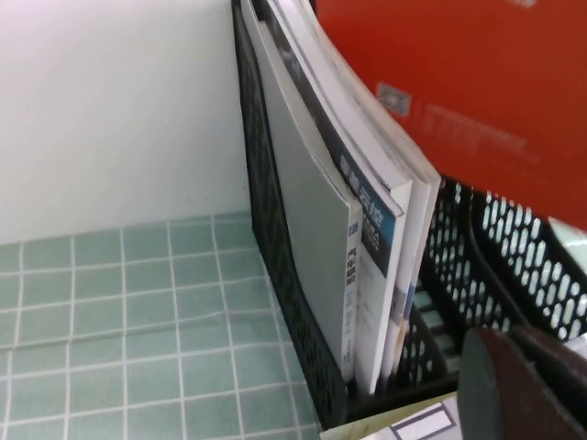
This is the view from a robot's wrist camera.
The estimated depth of the spot at (x=531, y=291) from the camera is 22 inches.
The spot at (x=30, y=152) appears at a camera distance of 20 inches.
From the lens, the spot at (x=129, y=127) is about 21 inches away.
In camera coordinates, the spot at (x=215, y=289) has a depth of 23 inches.
Between the spot at (x=336, y=379) and the spot at (x=391, y=124), the lens is nearest to the spot at (x=391, y=124).
